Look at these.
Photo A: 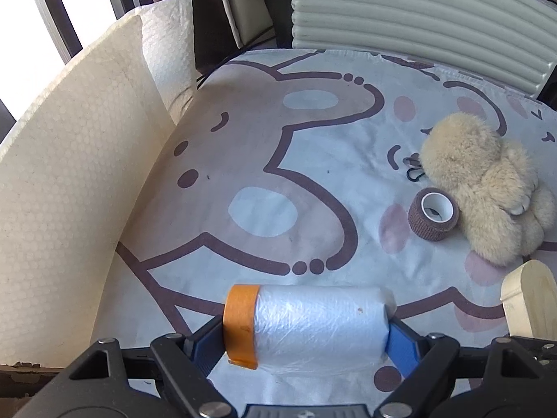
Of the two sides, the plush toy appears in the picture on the right.
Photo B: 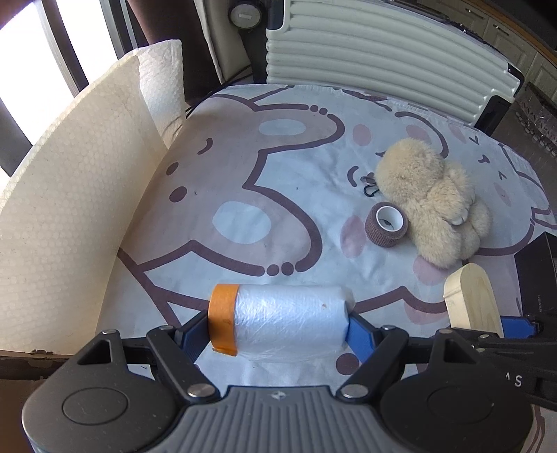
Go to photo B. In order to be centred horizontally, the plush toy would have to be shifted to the left.
